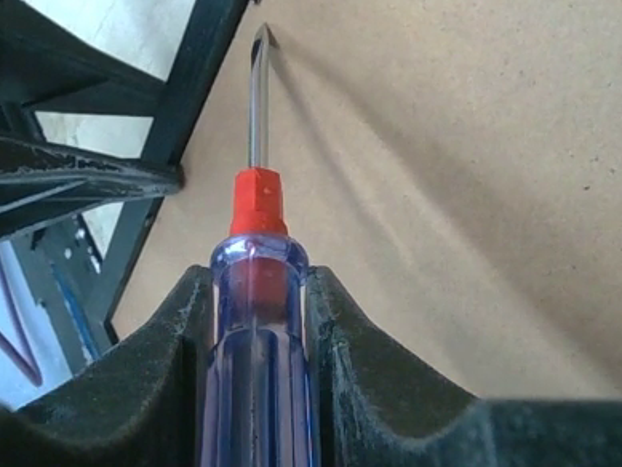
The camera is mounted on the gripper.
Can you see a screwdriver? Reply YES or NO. YES
